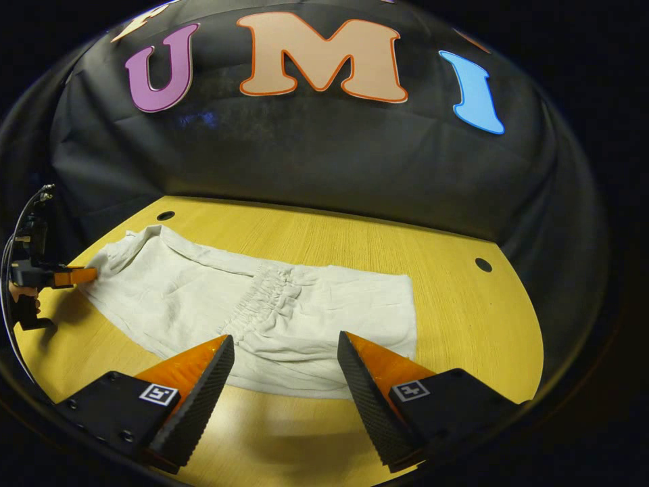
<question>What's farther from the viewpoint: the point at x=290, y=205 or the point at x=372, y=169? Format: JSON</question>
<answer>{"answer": "point at x=290, y=205"}</answer>
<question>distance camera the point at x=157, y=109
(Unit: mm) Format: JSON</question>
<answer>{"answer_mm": 335}</answer>
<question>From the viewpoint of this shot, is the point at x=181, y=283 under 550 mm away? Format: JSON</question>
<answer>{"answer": true}</answer>
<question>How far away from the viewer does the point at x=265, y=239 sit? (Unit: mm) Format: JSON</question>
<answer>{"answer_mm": 475}</answer>
